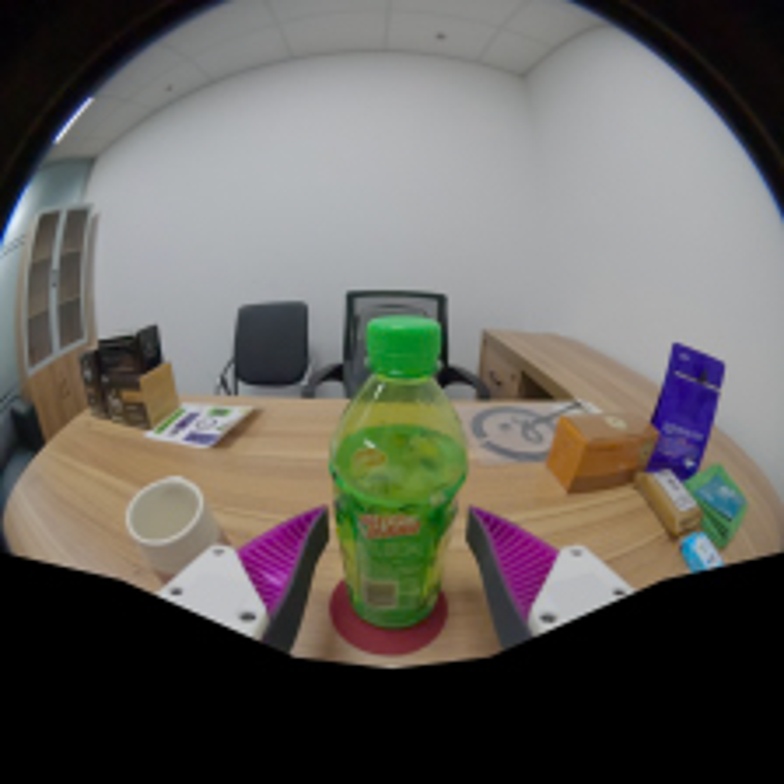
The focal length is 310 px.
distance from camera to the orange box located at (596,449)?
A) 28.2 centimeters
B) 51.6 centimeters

A) 28.2 centimeters

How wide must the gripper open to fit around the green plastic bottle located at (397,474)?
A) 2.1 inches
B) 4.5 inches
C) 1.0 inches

A) 2.1 inches

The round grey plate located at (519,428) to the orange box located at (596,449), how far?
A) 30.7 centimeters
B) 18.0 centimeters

B) 18.0 centimeters

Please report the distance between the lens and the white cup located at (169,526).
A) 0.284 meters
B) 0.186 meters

B) 0.186 meters

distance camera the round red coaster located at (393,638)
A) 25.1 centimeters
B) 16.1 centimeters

B) 16.1 centimeters

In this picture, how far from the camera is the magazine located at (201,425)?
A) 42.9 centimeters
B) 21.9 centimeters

A) 42.9 centimeters

